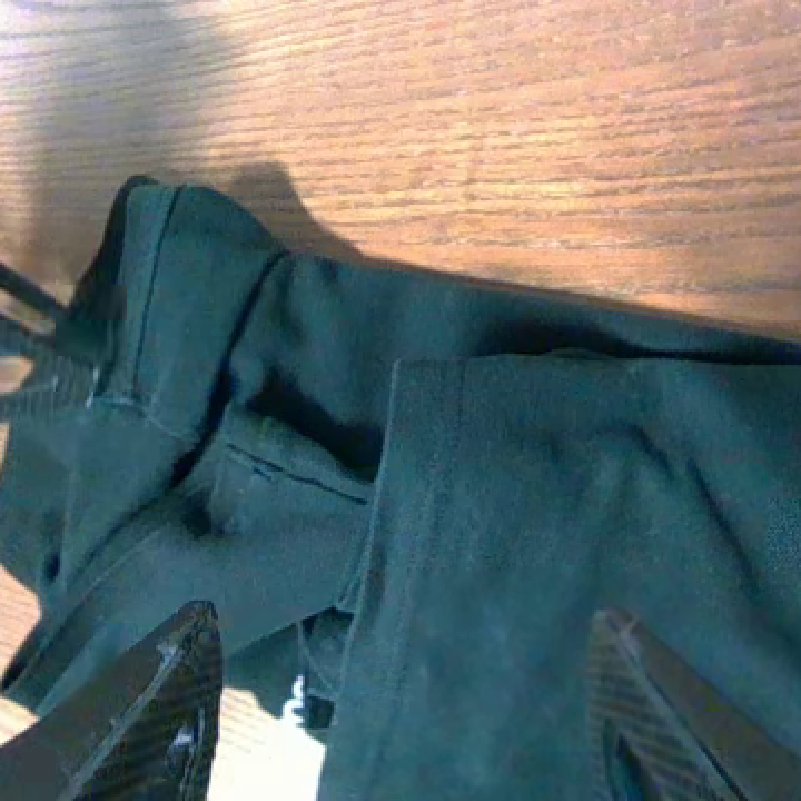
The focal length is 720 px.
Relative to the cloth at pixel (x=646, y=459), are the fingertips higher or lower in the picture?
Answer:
Lower.
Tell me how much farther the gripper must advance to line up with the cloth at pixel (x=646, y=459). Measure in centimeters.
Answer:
Approximately 11.7 centimeters.
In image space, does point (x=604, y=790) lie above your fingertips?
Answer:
No.
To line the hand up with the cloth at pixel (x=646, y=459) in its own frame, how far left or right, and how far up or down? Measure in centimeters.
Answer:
Right 7.1 centimeters, then down 3.5 centimeters.
